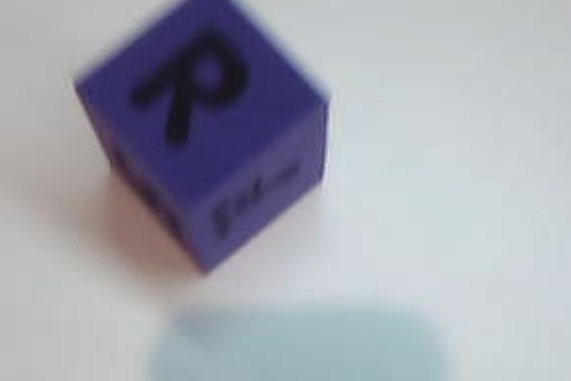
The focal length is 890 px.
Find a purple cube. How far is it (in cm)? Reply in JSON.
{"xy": [205, 118], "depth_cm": 24.2}
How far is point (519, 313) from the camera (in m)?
0.278
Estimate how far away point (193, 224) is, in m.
0.246
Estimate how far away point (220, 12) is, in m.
0.249
